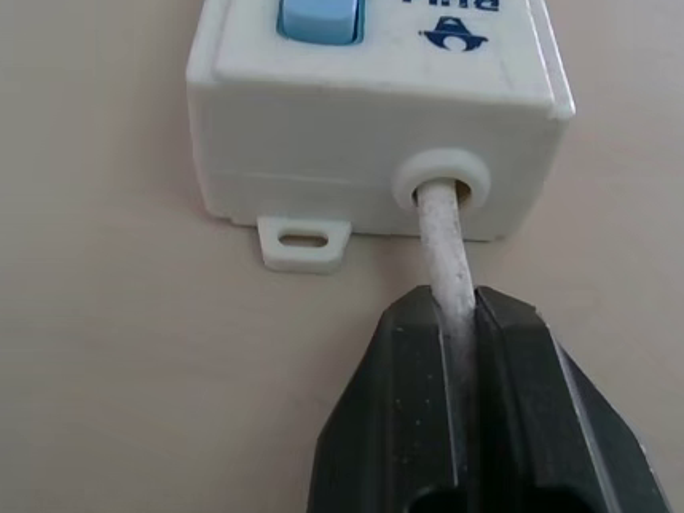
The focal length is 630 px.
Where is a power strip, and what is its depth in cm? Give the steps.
Position in the image: (375, 59)
Endpoints: (187, 74), (563, 74)
Size in the image = 563 - 187 = 376 px
True size ≈ 5.5 cm
Depth = focal length * true size / size in the image = 630 * 5.5 / 376 = 9.2 cm
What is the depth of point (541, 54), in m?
0.097
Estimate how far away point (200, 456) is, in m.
0.090
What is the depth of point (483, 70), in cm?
9.3
